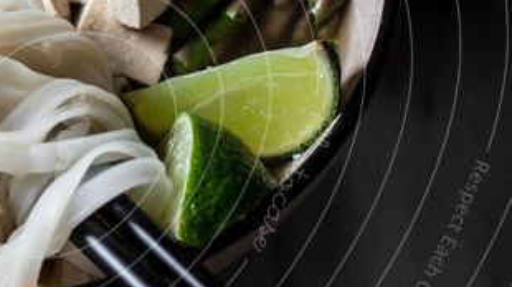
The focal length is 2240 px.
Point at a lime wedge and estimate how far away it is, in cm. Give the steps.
Position in the image: (251, 99)
Opposite edges: (131, 109), (337, 91)
Apparent size = √((337 − 131)² + (109 − 91)²) = 207 px
Actual size ≈ 4.8 cm
Distance = focal length × actual size / apparent size = 2240 × 4.8 / 207 = 51.9 cm
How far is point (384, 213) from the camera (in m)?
0.558
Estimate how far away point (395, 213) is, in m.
0.558
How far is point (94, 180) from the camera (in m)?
0.493
